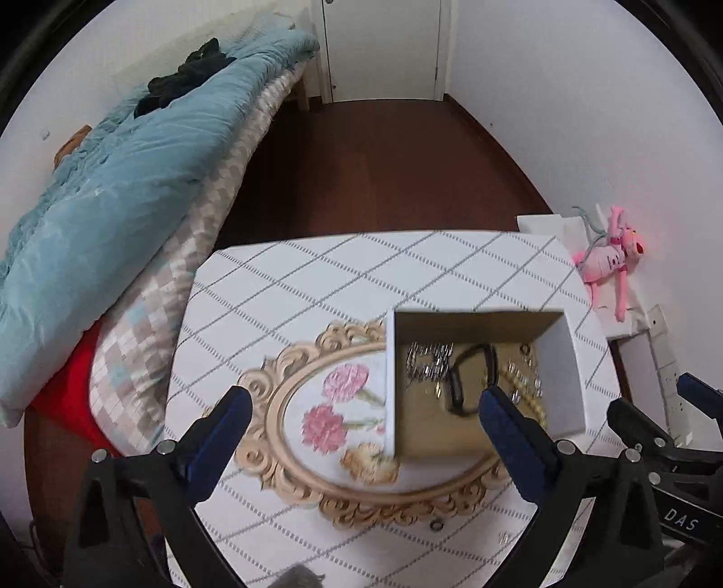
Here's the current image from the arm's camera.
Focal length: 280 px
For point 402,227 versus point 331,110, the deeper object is point 331,110.
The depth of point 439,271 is 33 centimeters.
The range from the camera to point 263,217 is 103 centimeters.
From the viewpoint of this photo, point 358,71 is 143 centimeters away.
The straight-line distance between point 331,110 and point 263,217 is 116 centimeters.
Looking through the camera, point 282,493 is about 21 centimeters away.
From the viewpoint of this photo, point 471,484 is 21 centimeters away.
